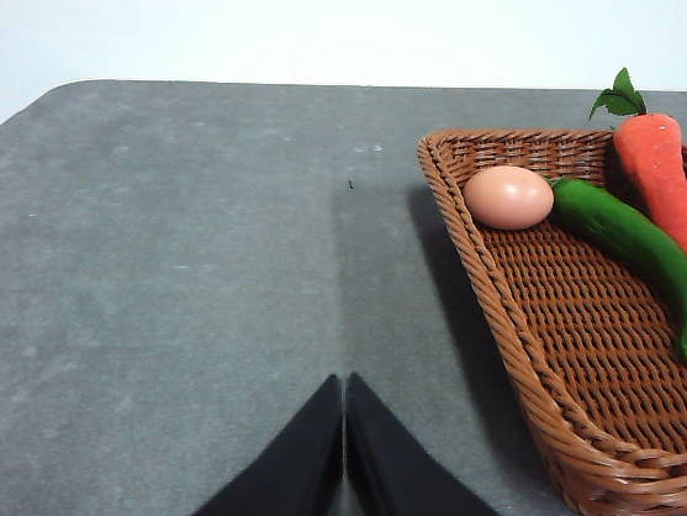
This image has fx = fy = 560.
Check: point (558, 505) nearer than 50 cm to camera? yes
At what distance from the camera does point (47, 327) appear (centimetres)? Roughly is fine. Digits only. 32
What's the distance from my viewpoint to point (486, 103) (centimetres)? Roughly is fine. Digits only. 67
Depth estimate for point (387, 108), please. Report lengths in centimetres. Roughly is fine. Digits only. 65
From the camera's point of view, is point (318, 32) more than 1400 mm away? no
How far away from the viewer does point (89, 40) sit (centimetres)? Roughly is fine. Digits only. 68
